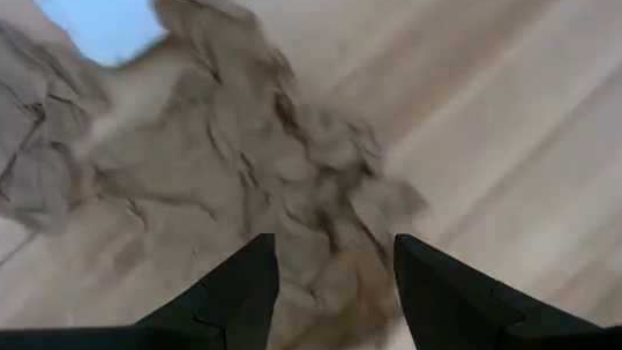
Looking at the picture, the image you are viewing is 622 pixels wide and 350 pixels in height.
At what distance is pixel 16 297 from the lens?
13.5 cm

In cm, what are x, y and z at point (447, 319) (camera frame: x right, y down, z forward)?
(2.7, 2.9, 7.5)

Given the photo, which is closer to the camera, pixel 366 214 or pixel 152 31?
pixel 152 31

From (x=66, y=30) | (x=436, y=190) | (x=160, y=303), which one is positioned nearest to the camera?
(x=66, y=30)

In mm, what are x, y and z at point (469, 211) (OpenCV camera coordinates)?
(77, 18, 183)

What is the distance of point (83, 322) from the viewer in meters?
0.142

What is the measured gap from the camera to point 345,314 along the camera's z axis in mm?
151

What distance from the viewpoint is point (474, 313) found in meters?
0.065

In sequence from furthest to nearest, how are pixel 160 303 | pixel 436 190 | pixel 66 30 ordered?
pixel 436 190 → pixel 160 303 → pixel 66 30

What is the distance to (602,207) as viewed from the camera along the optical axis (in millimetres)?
205

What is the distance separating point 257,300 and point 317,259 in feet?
0.247

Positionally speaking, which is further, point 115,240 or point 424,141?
point 424,141

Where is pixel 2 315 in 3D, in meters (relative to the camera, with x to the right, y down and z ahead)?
(-0.115, 0.052, 0.134)

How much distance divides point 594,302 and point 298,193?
19.4 centimetres

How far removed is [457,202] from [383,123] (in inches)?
2.17

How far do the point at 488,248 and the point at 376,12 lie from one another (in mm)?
126

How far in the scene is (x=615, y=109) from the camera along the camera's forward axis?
197mm

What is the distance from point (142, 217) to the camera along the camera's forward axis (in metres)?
0.140

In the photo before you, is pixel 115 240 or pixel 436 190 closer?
pixel 115 240

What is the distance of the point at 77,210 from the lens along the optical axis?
0.136 meters

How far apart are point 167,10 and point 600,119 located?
212mm

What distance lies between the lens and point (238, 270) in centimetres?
7.8

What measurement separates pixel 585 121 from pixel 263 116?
167mm
